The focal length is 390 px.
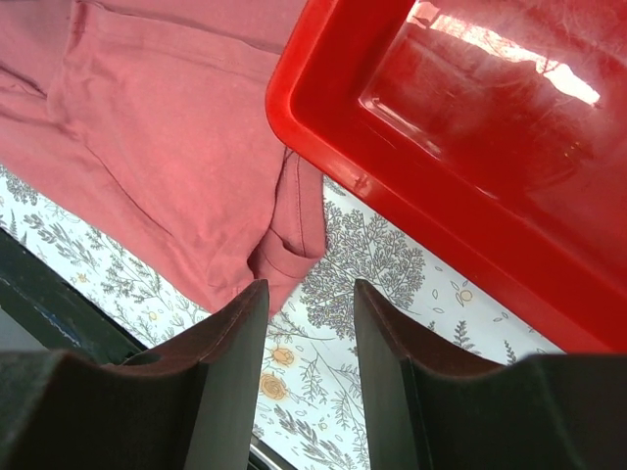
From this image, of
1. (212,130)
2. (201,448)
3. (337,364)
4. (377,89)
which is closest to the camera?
(201,448)

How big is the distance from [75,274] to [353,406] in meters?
0.316

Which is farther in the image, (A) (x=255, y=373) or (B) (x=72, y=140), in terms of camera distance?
(B) (x=72, y=140)

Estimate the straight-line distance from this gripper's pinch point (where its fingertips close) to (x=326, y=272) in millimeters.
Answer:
136

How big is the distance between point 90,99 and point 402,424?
34.3 centimetres

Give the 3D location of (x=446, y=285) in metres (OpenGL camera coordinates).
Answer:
(0.087, -0.030, -0.251)

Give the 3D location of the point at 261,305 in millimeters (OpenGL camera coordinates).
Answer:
(-18, -22, -128)

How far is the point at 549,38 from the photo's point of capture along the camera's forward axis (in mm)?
184

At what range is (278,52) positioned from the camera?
0.243m

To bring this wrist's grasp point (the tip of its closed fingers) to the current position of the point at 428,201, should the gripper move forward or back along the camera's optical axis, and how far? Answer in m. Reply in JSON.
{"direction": "forward", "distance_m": 0.025}

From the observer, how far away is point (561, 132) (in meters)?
0.195

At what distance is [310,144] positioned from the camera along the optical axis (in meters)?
0.173

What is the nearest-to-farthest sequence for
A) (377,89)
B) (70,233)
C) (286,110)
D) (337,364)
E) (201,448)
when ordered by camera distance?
1. (201,448)
2. (286,110)
3. (377,89)
4. (337,364)
5. (70,233)

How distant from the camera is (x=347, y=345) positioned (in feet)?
0.980

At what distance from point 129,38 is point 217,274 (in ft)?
0.615

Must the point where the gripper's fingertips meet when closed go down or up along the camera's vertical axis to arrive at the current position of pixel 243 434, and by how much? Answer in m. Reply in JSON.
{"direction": "down", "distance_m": 0.032}

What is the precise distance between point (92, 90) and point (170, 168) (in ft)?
0.293

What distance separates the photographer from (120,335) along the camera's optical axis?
41.6cm

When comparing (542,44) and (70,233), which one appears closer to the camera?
(542,44)

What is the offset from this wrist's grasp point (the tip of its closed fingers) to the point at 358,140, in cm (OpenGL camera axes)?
(2.4, 6.9, -4.4)

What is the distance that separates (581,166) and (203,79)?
0.241 metres

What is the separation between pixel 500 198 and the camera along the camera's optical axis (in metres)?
0.216

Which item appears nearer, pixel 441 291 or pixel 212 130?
pixel 441 291

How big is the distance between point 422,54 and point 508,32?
42 millimetres

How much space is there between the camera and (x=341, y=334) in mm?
297

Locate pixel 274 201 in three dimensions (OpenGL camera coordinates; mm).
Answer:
(-28, 28, -278)

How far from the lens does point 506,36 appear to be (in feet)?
0.626
